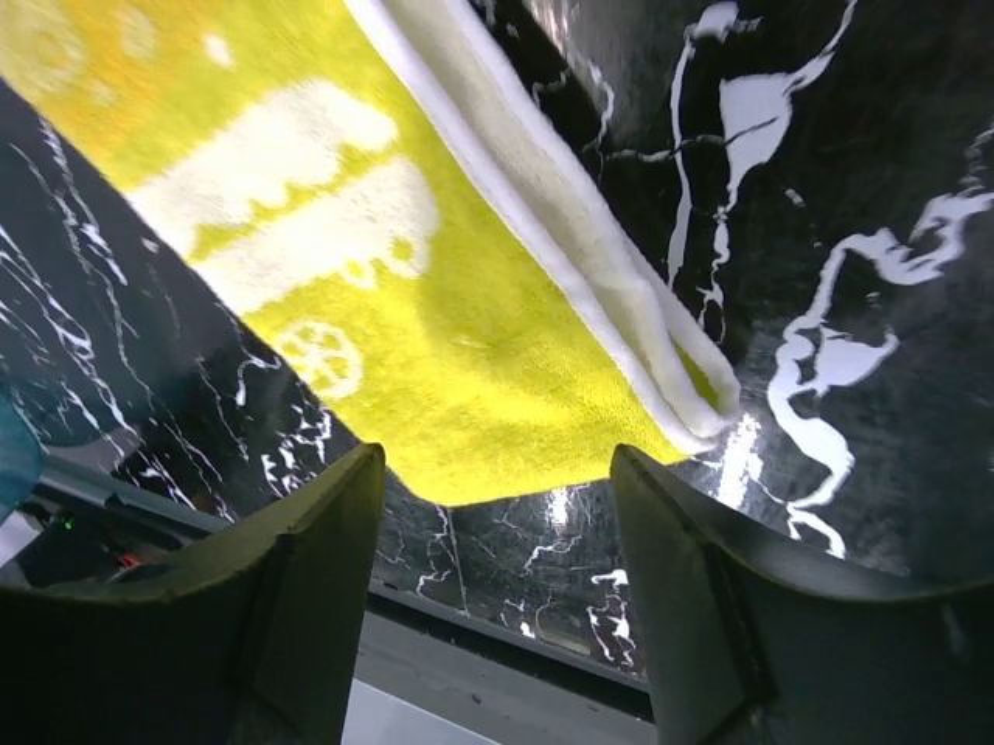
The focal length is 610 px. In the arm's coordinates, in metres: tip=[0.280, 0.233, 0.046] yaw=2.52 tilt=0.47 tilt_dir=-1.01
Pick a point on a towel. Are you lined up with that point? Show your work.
Towel: pixel (319, 166)
Spot straight below the gripper: (542, 385)
Gap right in the image: about -0.060 m
Gap up in the image: about 0.054 m
Image right, in the arm's axes = (cos(yaw), sin(yaw)) = (cos(2.52), sin(2.52)) = (-0.813, 0.582)
Image up, in the arm's axes = (-sin(yaw), cos(yaw)) = (-0.582, -0.813)
Move = gap right * image right + gap up * image up = -0.060 * (-0.813, 0.582) + 0.054 * (-0.582, -0.813) = (0.017, -0.079) m
Target = tip + move = (0.280, 0.233) + (0.017, -0.079) = (0.297, 0.154) m
Distance to move = sqrt(0.017^2 + (-0.079)^2) = 0.081 m
Lined up (within 0.02 m)? 0.081 >= 0.02, so no
